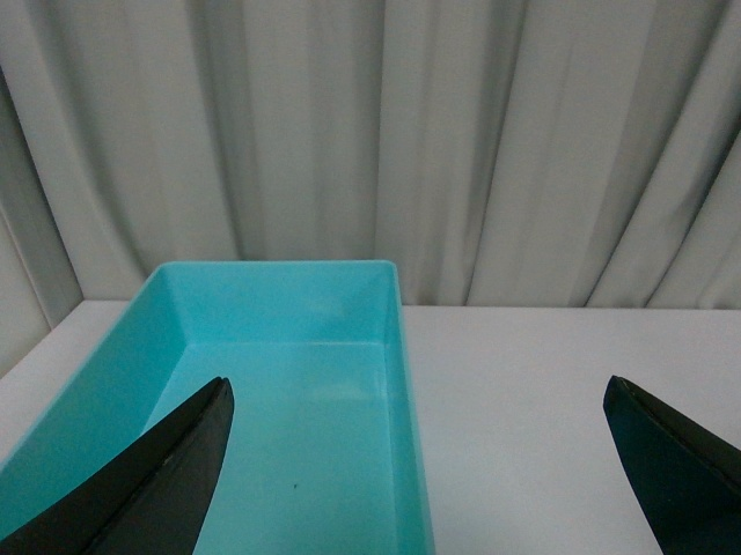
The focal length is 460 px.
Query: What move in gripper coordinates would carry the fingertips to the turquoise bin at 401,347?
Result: right by 16 mm; down by 153 mm; forward by 210 mm
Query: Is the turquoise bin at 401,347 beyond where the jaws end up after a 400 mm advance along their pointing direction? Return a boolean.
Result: false
